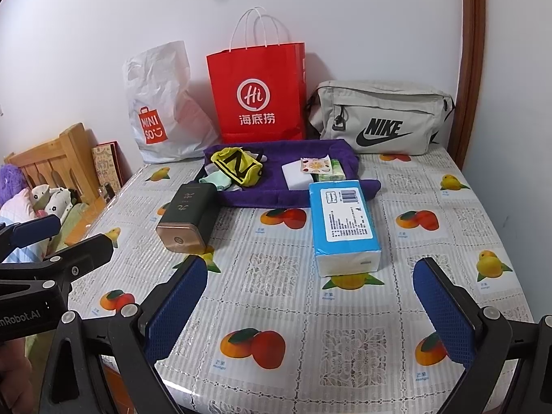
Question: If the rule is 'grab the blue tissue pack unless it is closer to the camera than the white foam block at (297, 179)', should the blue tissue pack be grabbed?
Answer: no

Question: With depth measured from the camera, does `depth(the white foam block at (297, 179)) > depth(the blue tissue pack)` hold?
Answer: yes

